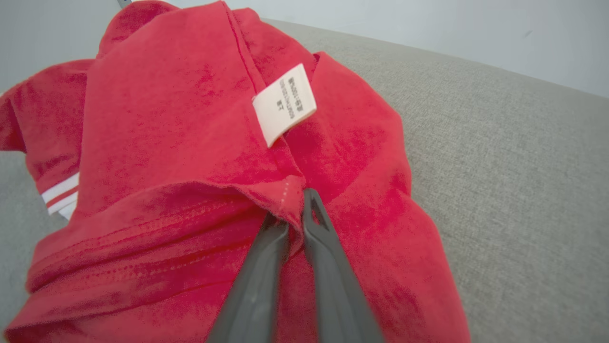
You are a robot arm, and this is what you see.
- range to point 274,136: 0.113 m
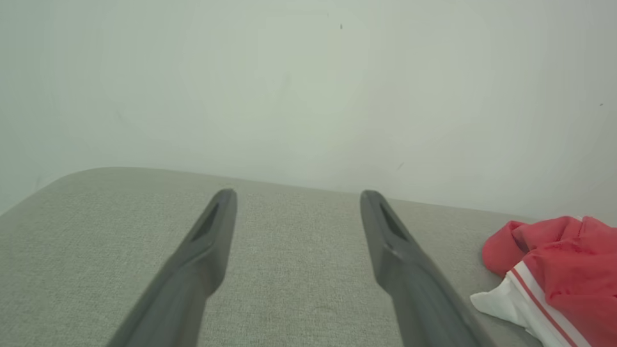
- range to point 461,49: 0.606 m
